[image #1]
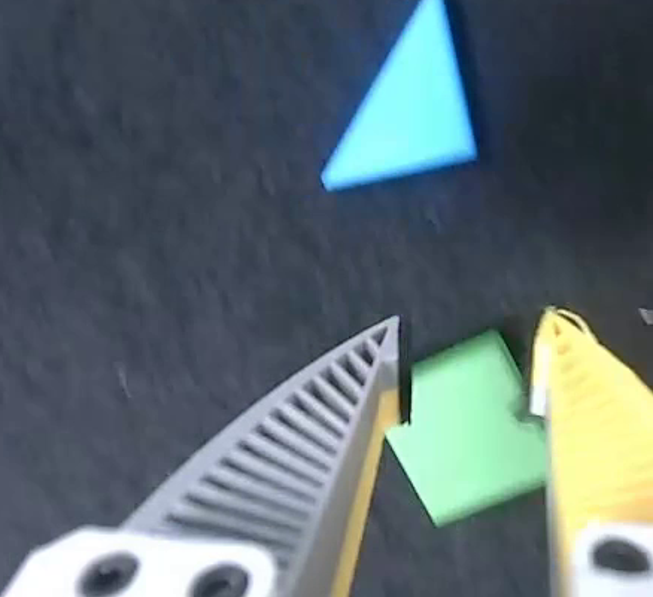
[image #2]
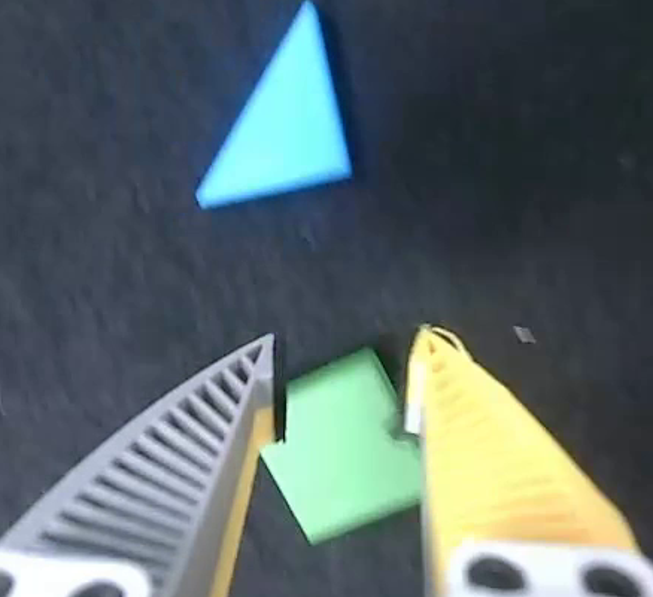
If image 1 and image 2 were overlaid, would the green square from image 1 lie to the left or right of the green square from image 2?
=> Right.
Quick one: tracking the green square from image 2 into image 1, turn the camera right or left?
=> Right.
